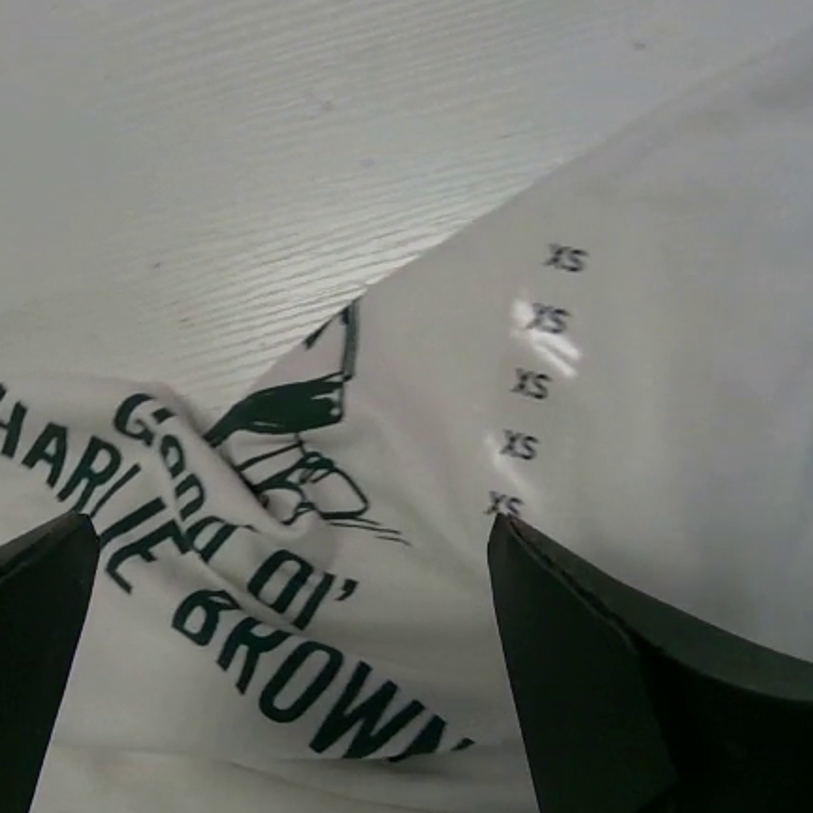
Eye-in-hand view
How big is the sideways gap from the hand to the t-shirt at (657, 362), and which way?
9.9 centimetres to the right.
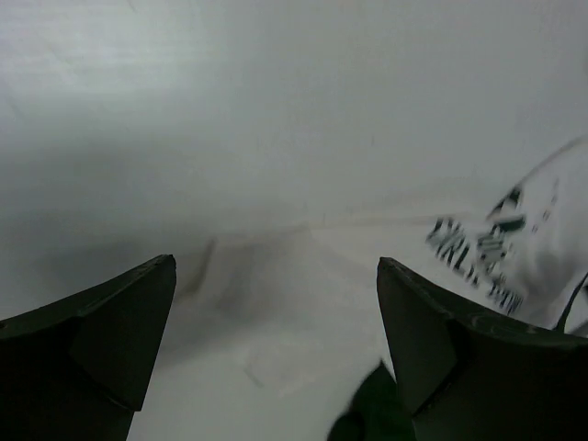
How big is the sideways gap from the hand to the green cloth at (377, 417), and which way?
9.2 centimetres to the right.
